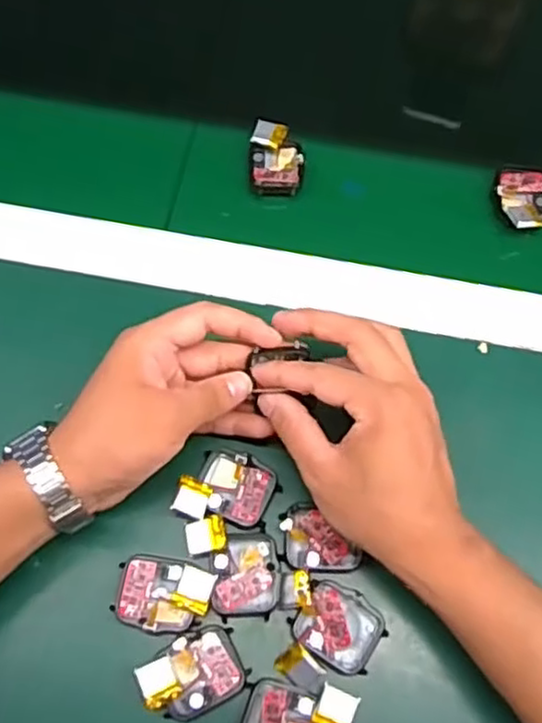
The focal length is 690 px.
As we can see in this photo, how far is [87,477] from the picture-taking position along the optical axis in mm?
338

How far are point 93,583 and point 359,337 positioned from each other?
0.20 m

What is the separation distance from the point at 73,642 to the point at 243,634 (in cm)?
9.3

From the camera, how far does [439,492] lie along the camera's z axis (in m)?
0.34

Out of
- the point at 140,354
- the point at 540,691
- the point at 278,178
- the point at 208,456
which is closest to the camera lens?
the point at 540,691

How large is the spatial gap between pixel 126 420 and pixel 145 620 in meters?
0.11

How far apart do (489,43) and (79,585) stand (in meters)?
1.00

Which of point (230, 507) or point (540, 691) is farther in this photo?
point (230, 507)

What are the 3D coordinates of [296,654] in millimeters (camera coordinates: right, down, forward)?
(13, 153, 357)

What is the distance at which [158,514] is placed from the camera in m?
0.39

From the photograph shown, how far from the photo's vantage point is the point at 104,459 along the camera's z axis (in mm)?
339

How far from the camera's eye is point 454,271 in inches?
19.60

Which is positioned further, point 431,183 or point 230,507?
point 431,183

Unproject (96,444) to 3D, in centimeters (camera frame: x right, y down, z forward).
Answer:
(-8.7, 4.2, 34.3)

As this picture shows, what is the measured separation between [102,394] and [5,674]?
0.524 ft

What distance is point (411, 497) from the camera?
0.33 metres

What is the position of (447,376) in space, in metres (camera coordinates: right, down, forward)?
(0.112, 0.010, 0.438)

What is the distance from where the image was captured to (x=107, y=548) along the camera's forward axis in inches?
15.15

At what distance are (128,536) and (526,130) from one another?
1.02m

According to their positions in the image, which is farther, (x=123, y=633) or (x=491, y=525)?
(x=491, y=525)

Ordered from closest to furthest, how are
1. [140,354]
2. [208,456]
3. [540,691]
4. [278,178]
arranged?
[540,691] < [140,354] < [208,456] < [278,178]

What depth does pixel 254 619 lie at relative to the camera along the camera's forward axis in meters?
0.38

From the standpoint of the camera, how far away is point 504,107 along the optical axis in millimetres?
1150
